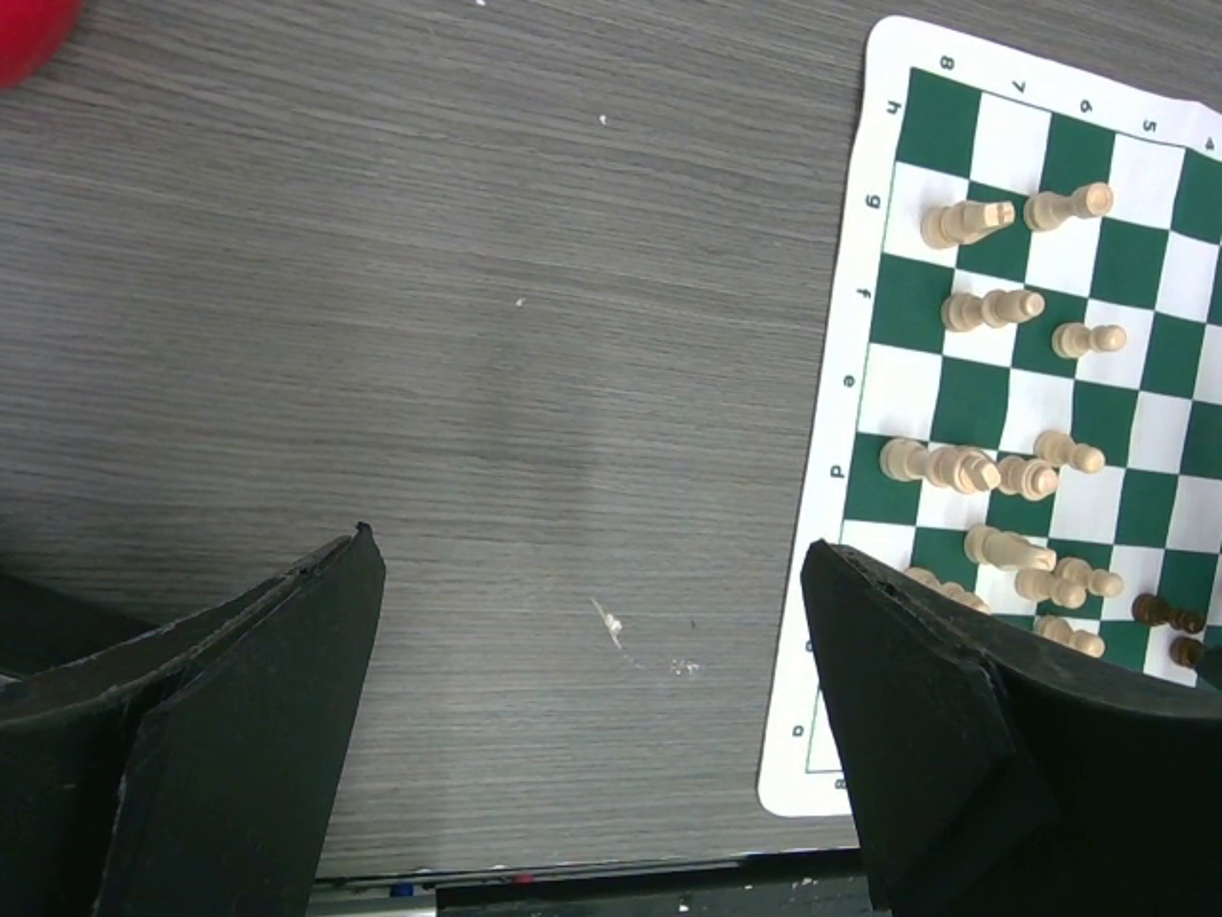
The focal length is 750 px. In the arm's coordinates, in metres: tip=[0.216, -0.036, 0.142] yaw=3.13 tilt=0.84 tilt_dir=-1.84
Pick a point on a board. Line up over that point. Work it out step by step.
Board: pixel (969, 119)
Going straight down, the gripper lands at: (503, 487)
Error right in the picture ≈ 0.194 m
Error up in the picture ≈ 0.149 m
Picture right, in the arm's axes = (cos(yaw), sin(yaw)) = (cos(3.13), sin(3.13)) = (-1.000, 0.012)
Picture up, in the arm's axes = (-sin(yaw), cos(yaw)) = (-0.012, -1.000)
Move = error right * picture right + error up * picture up = 0.194 * (-1.000, 0.012) + 0.149 * (-0.012, -1.000) = (-0.196, -0.147) m
Goal = tip + move = (0.216, -0.036) + (-0.196, -0.147) = (0.020, -0.183) m
Length of the move = sqrt((-0.196)^2 + (-0.147)^2) = 0.245 m
Lined up before moving (within 0.02 m)? 0.245 >= 0.02, so no
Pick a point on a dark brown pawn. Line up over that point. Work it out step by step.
Dark brown pawn: pixel (1186, 650)
Going straight down, the gripper lands at: (503, 487)
Error right in the picture ≈ 0.340 m
Error up in the picture ≈ -0.092 m
Picture right, in the arm's axes = (cos(yaw), sin(yaw)) = (cos(3.13), sin(3.13)) = (-1.000, 0.012)
Picture up, in the arm's axes = (-sin(yaw), cos(yaw)) = (-0.012, -1.000)
Move = error right * picture right + error up * picture up = 0.340 * (-1.000, 0.012) + (-0.092) * (-0.012, -1.000) = (-0.339, 0.096) m
Goal = tip + move = (0.216, -0.036) + (-0.339, 0.096) = (-0.123, 0.060) m
Length of the move = sqrt((-0.339)^2 + 0.096^2) = 0.352 m
Lined up before moving (within 0.02 m)? 0.352 >= 0.02, so no
